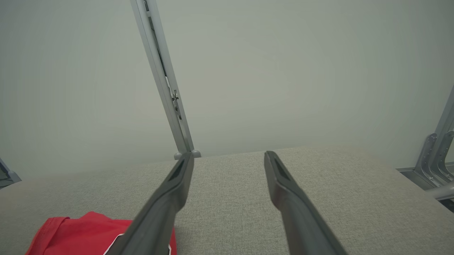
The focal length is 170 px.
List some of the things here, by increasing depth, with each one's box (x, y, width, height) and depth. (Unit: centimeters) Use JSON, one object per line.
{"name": "red cloth", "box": [26, 211, 150, 44], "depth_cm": 23.4}
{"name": "metal frame post", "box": [131, 0, 70, 159], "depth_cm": 57.3}

